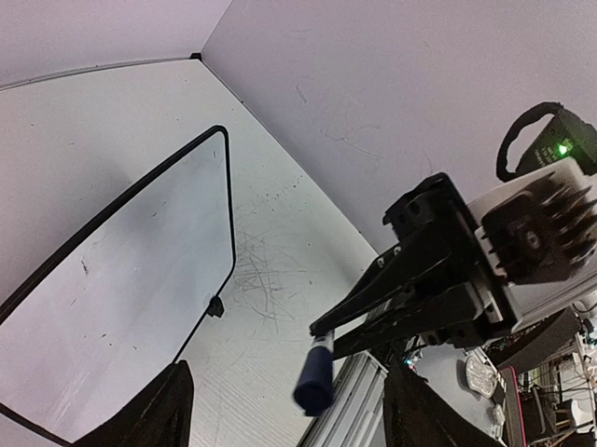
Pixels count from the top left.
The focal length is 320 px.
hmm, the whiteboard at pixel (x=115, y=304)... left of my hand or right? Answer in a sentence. Relative to my fingers, the whiteboard at pixel (x=115, y=304) is on my left.
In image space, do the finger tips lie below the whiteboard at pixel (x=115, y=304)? Yes.
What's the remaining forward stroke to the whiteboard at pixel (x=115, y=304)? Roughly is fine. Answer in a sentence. The axial distance from the jaws to the whiteboard at pixel (x=115, y=304) is 9 cm.
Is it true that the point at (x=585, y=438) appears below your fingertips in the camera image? Yes.
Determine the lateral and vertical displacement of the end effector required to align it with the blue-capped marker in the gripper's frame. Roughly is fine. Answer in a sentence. Aligning the claw with the blue-capped marker in the gripper's frame takes 1 cm to the right and 1 cm down.
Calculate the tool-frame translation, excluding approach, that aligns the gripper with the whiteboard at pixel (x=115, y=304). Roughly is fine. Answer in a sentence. Aligning the claw with the whiteboard at pixel (x=115, y=304) in the gripper frame takes 13 cm to the left and 6 cm down.
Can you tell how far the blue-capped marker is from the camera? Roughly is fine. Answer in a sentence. The blue-capped marker is at a depth of 10 cm.
